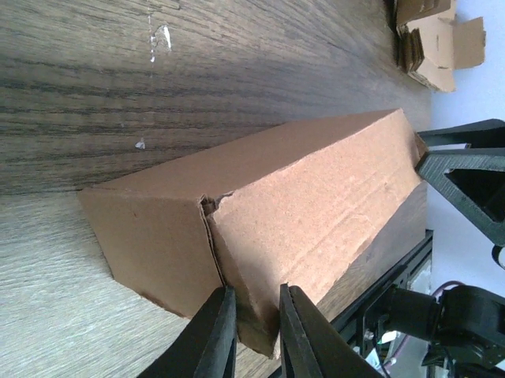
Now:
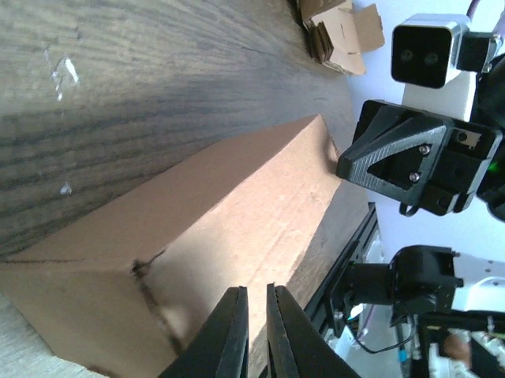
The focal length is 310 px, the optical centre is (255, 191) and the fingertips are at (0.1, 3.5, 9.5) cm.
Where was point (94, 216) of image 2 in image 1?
[163, 167]
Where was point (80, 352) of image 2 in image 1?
[135, 278]
